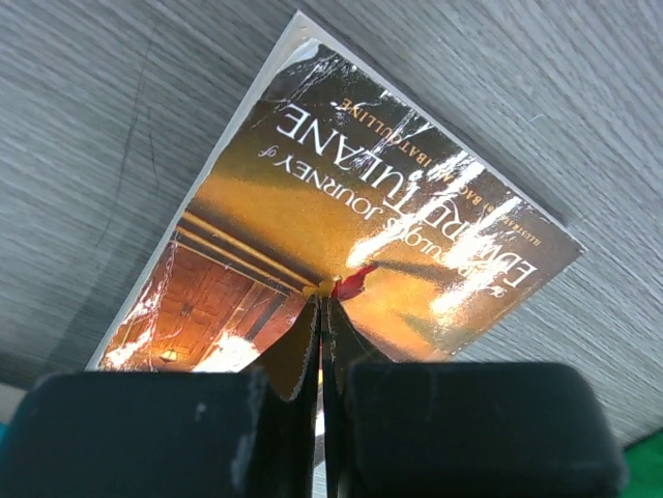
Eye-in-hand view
(1) what is distance of point (157,47) to the camera
A rough figure will do. Write numbers in words.
Solution: eleven centimetres
(2) How far is point (105,103) away from point (157,47)? A rough figure will do. Write numbers in words.
Solution: two centimetres
(3) what is distance between point (406,176) and point (51,62)
A rough figure will do. Write numbers in words.
Solution: eleven centimetres
(4) How far is point (51,62) from where the picture was taken? A rough figure will do. Write numbers in words.
Solution: eleven centimetres
(5) Tell me how far into the scene point (105,103) sits, measured from the camera. A rough figure will do. Write numbers in words.
Solution: eleven centimetres
